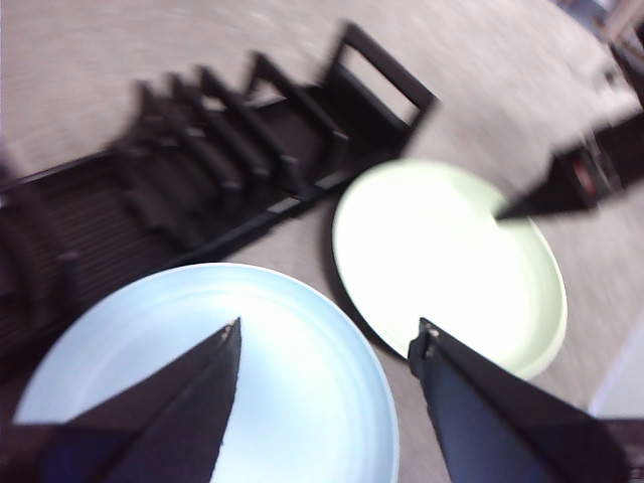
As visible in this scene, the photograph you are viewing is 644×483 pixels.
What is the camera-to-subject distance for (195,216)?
1.055 feet

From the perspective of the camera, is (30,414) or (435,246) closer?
(30,414)

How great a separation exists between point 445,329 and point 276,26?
1.268 ft

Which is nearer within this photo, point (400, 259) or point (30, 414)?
point (30, 414)

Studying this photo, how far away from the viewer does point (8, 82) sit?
0.375 m

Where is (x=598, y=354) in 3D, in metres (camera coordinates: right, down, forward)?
(0.227, 0.095, 0.389)

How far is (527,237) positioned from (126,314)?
35.1 centimetres

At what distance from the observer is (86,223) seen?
31.5 centimetres

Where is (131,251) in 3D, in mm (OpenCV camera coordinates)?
(-136, 6, 315)

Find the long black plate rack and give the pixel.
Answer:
[202,182]

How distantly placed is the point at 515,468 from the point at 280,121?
315 mm

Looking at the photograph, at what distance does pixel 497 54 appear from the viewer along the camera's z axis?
632 millimetres

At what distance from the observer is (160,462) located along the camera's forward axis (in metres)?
0.083

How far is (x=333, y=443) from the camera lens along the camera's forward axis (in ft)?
0.935

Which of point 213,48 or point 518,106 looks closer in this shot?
point 213,48

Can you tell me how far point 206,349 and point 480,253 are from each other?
0.345m

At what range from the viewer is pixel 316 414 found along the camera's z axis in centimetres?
29.3

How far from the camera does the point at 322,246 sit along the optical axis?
1.213 ft
